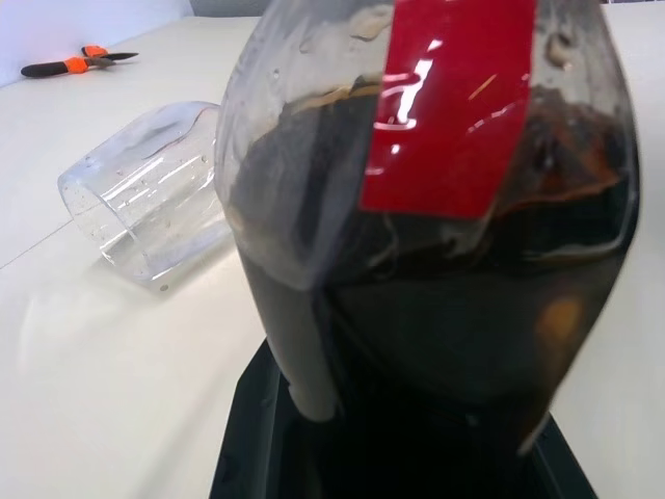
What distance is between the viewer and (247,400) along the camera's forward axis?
0.220 feet

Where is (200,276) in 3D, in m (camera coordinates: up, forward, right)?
(-0.012, 0.211, -0.068)

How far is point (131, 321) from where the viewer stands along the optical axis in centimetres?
19.4

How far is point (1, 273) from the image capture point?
0.235 meters

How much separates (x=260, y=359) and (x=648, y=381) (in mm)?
147

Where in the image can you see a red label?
[446,104]

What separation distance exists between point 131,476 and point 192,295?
84mm

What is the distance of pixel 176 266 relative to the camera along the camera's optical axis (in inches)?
8.56

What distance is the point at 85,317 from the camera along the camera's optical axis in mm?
200

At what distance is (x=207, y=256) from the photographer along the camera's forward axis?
220mm

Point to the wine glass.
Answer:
(150, 199)

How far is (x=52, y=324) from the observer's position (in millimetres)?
199

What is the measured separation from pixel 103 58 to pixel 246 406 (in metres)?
0.670

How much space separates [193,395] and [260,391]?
0.106 m

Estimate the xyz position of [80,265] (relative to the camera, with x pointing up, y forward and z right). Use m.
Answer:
(-0.007, 0.230, -0.143)

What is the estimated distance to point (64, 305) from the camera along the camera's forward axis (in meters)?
0.208
